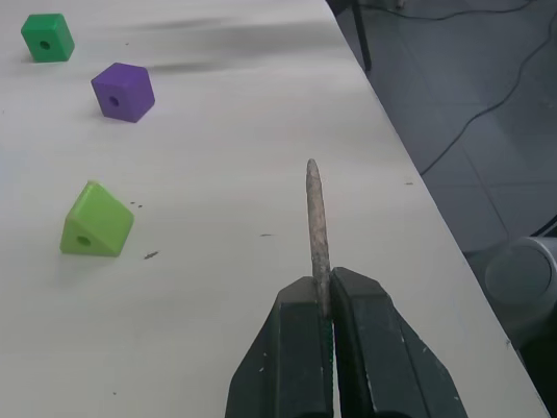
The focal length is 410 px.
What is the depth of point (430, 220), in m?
0.23
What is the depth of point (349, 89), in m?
0.32
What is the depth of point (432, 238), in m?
0.22
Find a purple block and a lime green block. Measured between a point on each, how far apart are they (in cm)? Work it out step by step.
Purple block: pixel (124, 93), depth ≈ 28.2 cm
Lime green block: pixel (98, 223), depth ≈ 21.0 cm
Difference across the image ≈ 9.6 cm
Depth difference = 28.2 - 21.0 = 7.2 cm
Straight-line distance = √(difference across the image² + depth difference²) = √(9.6² + 7.2²) = 12.0 cm
